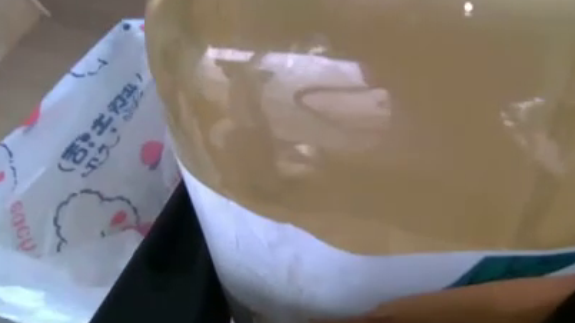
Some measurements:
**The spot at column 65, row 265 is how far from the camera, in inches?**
17.1

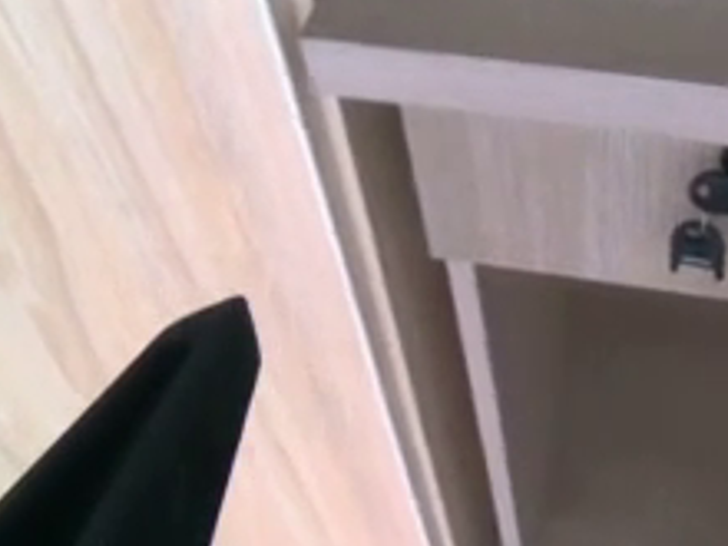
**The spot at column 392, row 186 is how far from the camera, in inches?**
22.5

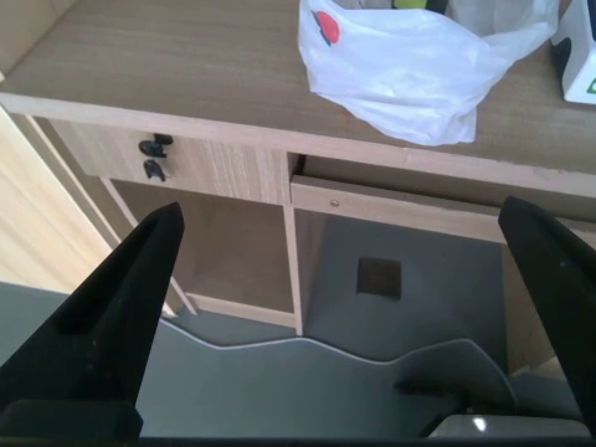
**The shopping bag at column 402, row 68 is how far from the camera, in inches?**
13.1

